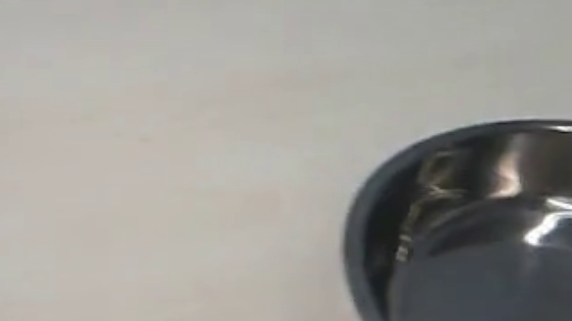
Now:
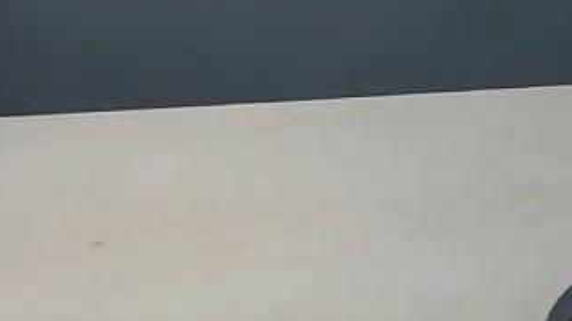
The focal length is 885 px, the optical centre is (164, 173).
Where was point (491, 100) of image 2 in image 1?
out of view
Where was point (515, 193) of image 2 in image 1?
[321, 77]
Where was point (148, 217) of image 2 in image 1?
out of view
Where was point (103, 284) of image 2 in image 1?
out of view
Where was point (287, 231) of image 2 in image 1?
[91, 130]
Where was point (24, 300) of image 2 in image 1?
out of view
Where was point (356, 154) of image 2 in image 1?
[163, 42]
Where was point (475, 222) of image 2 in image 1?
[282, 109]
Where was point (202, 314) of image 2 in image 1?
out of view
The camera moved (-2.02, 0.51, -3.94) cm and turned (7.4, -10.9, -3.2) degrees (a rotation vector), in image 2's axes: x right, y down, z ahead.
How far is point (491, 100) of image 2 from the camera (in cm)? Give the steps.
Same point in image 1: out of view, so can't triangulate
Depth by eye ≈ 69.1 cm
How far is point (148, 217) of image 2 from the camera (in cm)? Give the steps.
Same point in image 1: out of view, so can't triangulate
Depth by eye ≈ 54.4 cm
